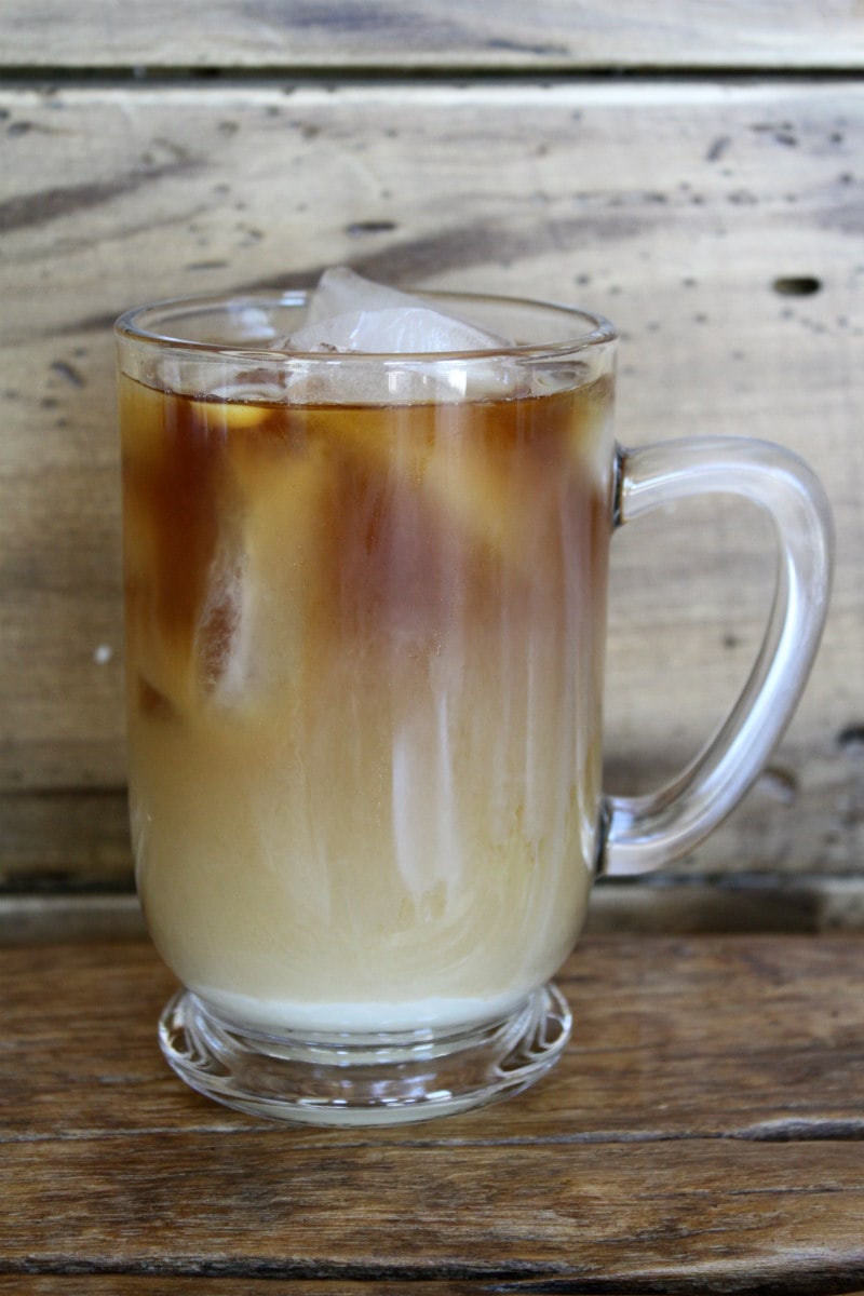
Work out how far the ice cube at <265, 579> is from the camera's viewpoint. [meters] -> About 0.365 meters
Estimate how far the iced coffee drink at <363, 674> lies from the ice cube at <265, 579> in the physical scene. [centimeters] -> About 2.1 centimeters
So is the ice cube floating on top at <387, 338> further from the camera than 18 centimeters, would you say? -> Yes
